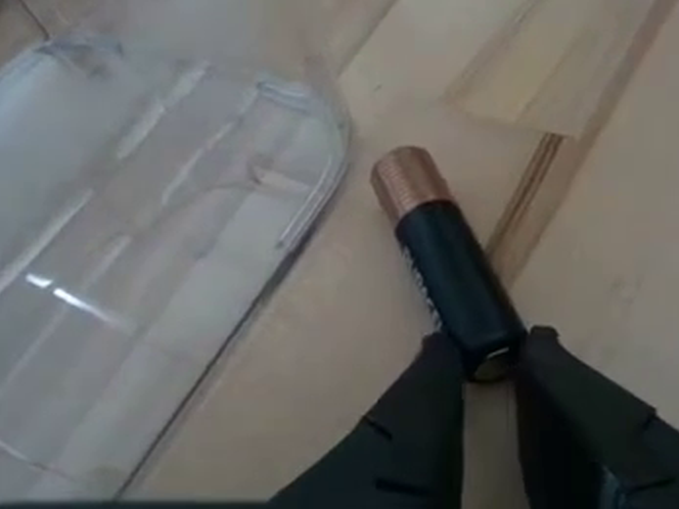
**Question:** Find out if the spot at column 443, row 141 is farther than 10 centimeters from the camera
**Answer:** yep

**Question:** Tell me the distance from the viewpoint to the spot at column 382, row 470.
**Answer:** 6.3 centimeters

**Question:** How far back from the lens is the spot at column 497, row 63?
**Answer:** 14.7 centimeters

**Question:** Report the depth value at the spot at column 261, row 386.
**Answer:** 12.4 centimeters

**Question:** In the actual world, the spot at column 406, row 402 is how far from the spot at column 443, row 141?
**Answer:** 7.8 centimeters

